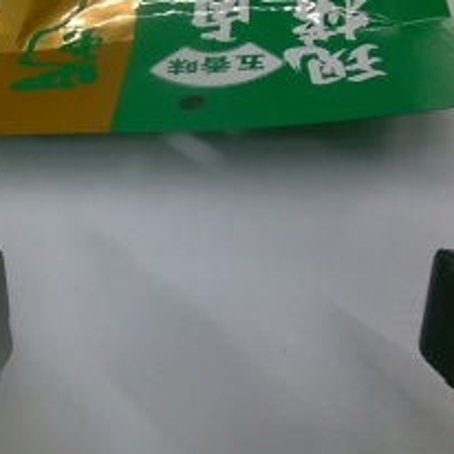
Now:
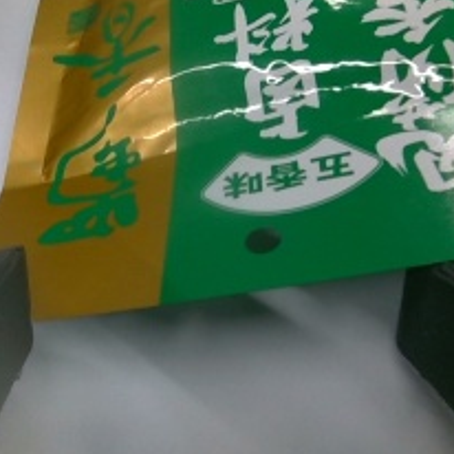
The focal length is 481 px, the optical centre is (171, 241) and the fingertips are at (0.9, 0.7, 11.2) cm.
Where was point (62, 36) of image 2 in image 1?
out of view
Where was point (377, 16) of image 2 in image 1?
out of view
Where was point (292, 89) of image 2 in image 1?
[230, 6]
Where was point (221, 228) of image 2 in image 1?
[162, 92]
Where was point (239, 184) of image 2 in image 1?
[179, 66]
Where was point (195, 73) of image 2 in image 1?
out of view
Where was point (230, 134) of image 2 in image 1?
[178, 33]
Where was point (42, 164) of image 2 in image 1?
[16, 37]
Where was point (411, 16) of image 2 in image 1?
out of view
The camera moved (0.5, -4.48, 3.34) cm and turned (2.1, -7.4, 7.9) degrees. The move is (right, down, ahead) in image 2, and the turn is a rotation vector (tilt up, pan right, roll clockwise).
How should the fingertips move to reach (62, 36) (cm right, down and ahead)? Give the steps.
In image 1: out of view, so can't triangulate
Depth ≈ 18.1 cm
Right of the camera = (x - centre x) * depth / focal length = (62 - 171) * 18.1 / 481 = -4.1 cm
Down from the camera = (y - centre y) * depth / focal length = (36 - 241) * 18.1 / 481 = -7.7 cm
Offset = (right, down, depth) - fingertips = (-4.1, -7.7, 18.1) - (0.9, 0.7, 11.2) = (-5.0, -8.4, 6.9) cm
If I closed now, would that point be between the fingertips? no
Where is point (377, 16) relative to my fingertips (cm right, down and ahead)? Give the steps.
In image 1: out of view, so can't triangulate
Depth ≈ 12.6 cm
Right of the camera = (x - centre x) * depth / focal length = (377 - 171) * 12.6 / 481 = 5.4 cm
Down from the camera = (y - centre y) * depth / focal length = (16 - 241) * 12.6 / 481 = -5.9 cm
Offset = (right, down, depth) - fingertips = (5.4, -5.9, 12.6) - (0.9, 0.7, 11.2) = (4.5, -6.6, 1.4) cm
If I closed now, would that point be between the fingertips? no
